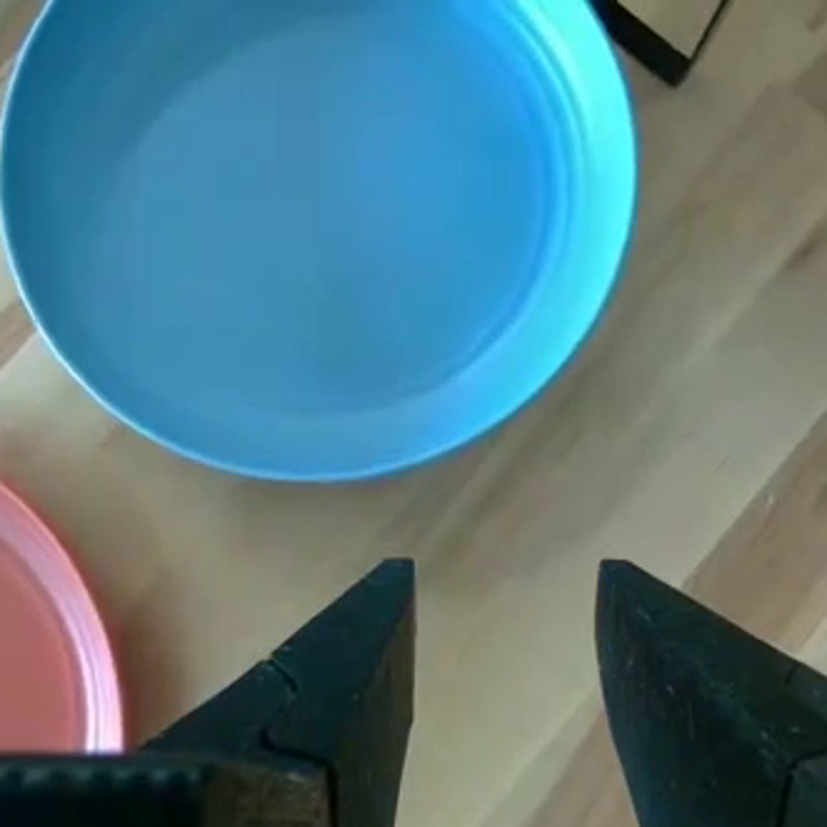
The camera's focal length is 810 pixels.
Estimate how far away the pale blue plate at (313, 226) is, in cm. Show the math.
Actual size ≈ 19.2 cm
Edge pixels: (3, 241), (628, 241)
Size in pixels = 628 − 3 = 625 px
Distance from the camera = focal length × actual size ÷ size in pixels = 810 × 19.2 ÷ 625 = 24.9 cm
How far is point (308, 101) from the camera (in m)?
0.279
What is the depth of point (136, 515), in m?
0.274
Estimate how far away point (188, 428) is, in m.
0.247
